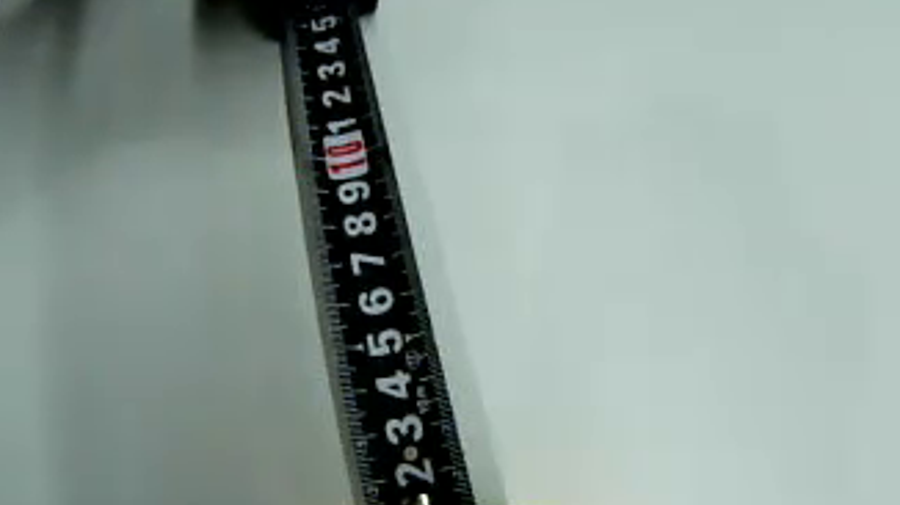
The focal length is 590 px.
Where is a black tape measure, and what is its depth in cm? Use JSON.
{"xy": [401, 431], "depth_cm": 11.1}
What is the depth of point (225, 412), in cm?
13.8
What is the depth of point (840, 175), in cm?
14.8
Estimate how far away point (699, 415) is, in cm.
12.9
